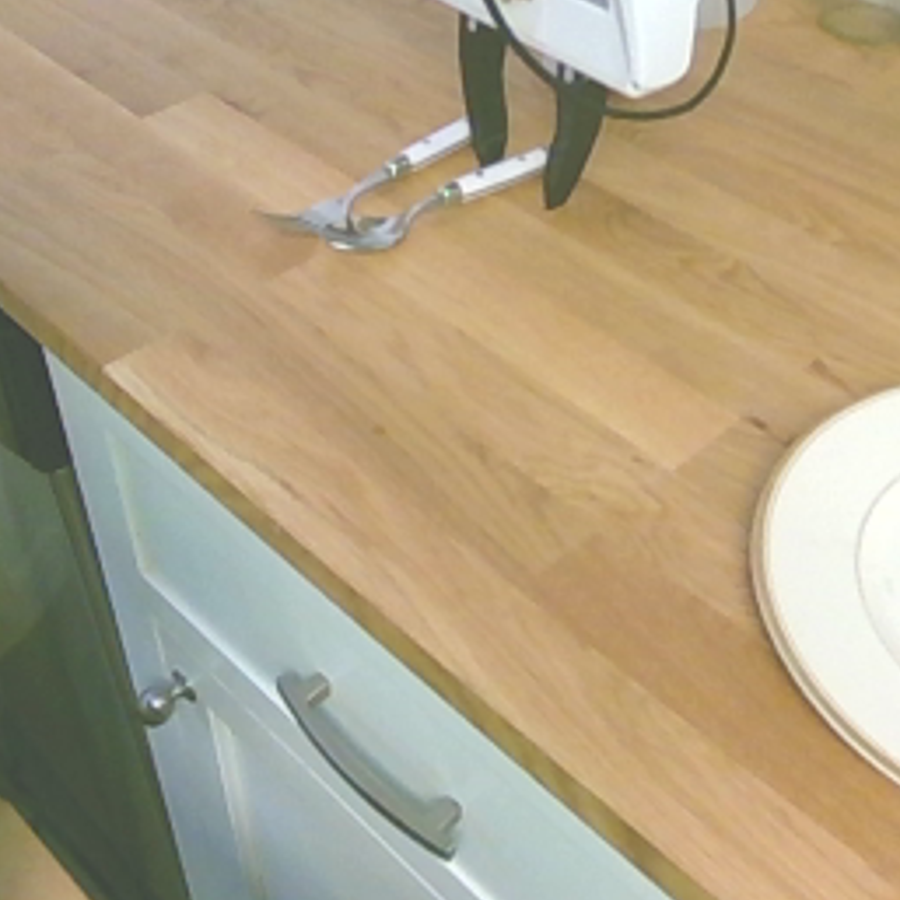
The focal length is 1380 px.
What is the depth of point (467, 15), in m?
0.78
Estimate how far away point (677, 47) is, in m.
0.69
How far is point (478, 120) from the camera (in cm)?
80.9
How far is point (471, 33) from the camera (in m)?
0.78
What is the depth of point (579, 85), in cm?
72.8
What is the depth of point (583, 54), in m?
0.71
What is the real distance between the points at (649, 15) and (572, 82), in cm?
7.8
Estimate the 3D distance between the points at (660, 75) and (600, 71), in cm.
3.3
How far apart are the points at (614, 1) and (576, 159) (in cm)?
11.1
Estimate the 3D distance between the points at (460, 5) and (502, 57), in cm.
4.2
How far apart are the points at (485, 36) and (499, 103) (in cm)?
4.7
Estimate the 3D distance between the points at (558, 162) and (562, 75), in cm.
5.2
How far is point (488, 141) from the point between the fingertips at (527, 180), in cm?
3.5
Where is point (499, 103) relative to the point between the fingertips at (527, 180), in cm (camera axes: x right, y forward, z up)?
-1.7, 0.1, 4.6
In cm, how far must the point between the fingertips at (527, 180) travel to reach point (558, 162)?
5.0
